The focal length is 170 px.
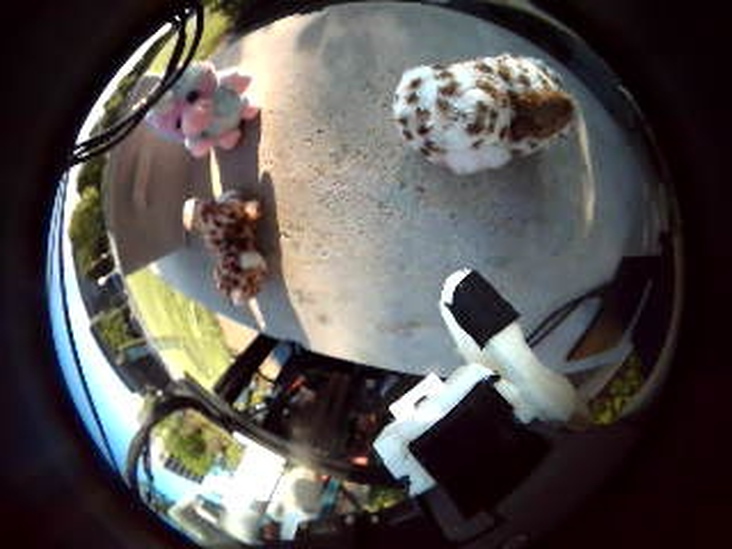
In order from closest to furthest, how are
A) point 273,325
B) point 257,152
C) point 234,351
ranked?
point 257,152 → point 273,325 → point 234,351

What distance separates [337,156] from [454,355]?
31.8 centimetres

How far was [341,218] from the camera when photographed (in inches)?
7.27

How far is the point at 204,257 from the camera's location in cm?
26.6

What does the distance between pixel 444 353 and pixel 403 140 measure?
11.44 inches

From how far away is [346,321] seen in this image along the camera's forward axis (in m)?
0.252

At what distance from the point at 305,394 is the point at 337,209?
52.2 centimetres

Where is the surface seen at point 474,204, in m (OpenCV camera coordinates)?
(0.110, -0.065, 0.150)

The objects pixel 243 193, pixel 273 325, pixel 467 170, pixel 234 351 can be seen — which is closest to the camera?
pixel 467 170

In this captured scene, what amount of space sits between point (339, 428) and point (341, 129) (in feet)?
1.533

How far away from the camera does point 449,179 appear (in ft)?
0.479

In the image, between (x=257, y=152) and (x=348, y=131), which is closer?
(x=348, y=131)

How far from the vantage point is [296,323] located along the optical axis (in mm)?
283

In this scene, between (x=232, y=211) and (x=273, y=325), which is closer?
(x=232, y=211)

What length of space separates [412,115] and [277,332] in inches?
14.80

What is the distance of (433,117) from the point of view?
0.076 metres

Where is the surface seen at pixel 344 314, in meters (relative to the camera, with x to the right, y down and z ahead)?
(-0.029, 0.064, 0.247)

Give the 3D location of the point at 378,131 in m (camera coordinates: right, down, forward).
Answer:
(0.014, -0.134, 0.140)

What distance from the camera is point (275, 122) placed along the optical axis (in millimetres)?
148

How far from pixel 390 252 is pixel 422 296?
0.224ft

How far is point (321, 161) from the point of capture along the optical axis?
16.2cm

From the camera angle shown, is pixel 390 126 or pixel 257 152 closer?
pixel 390 126

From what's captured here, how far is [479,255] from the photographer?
0.557 ft
